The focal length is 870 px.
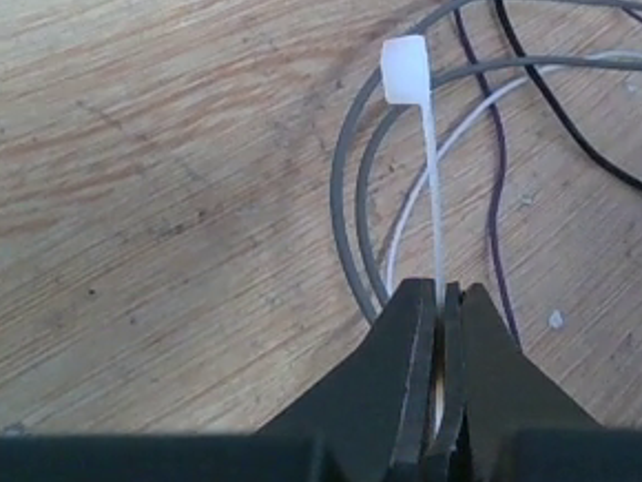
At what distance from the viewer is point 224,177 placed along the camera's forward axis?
0.673 ft

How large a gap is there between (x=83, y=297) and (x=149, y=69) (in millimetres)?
56

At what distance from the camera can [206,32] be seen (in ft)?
0.703

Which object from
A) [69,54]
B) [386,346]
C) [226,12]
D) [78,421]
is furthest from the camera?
[226,12]

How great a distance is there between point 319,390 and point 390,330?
0.073ft

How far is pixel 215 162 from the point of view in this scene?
20.5 cm

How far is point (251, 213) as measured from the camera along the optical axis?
0.674 ft

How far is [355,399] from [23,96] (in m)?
0.128

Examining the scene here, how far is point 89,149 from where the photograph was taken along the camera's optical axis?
0.635ft

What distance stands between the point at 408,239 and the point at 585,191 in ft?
0.222

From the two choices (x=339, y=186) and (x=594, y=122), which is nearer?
(x=339, y=186)

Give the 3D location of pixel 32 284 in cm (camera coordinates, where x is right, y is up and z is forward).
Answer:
(-5.7, -0.8, 18.1)

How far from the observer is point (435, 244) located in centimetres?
22.1

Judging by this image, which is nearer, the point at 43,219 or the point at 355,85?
the point at 43,219

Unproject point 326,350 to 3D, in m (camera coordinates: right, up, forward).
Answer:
(0.002, -0.025, 0.203)

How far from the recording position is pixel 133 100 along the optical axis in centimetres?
20.1

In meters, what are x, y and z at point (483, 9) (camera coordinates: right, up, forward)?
(0.050, 0.071, 0.258)

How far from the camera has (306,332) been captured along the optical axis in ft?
0.665

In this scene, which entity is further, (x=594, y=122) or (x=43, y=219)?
(x=594, y=122)

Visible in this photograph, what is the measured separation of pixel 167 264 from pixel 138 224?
11 mm

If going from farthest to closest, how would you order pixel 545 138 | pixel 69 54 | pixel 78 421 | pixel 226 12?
1. pixel 545 138
2. pixel 226 12
3. pixel 69 54
4. pixel 78 421

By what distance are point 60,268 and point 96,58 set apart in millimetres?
49

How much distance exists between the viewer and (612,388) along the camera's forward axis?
0.776 ft
